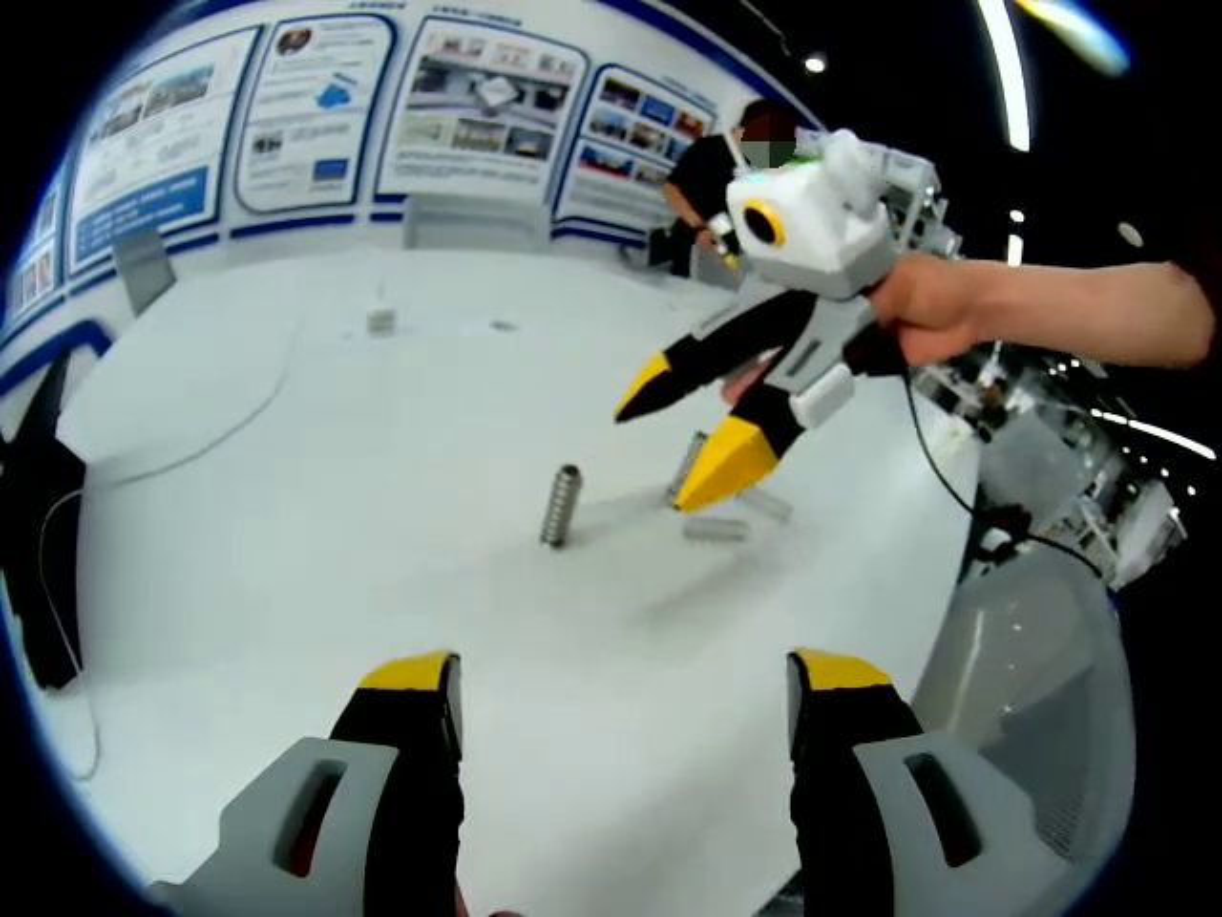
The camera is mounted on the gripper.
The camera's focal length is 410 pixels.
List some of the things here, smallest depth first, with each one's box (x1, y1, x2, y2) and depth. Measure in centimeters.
- metal spring: [540, 464, 582, 548], 22.4 cm
- metal spring: [682, 516, 750, 543], 28.3 cm
- metal spring: [737, 487, 792, 523], 33.5 cm
- information poster: [556, 67, 714, 231], 178.0 cm

